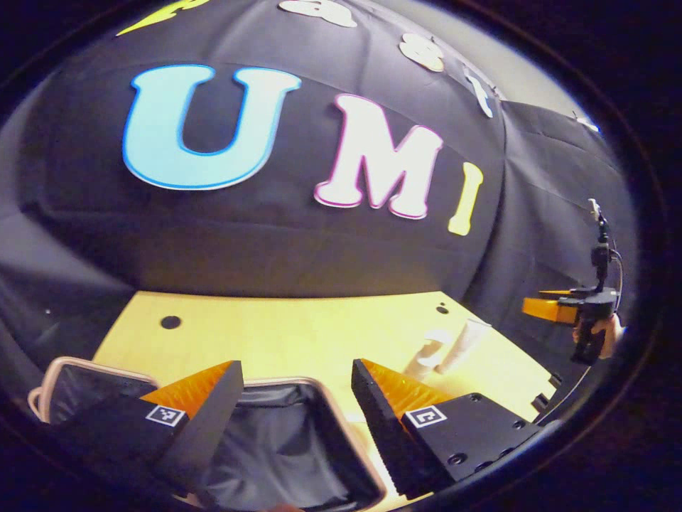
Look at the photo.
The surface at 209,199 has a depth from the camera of 39.4 cm.
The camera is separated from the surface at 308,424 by 24.8 cm.
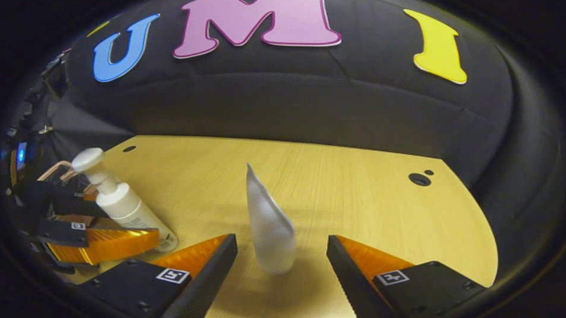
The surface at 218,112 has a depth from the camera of 44.2 cm.
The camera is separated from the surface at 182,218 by 21.1 cm.
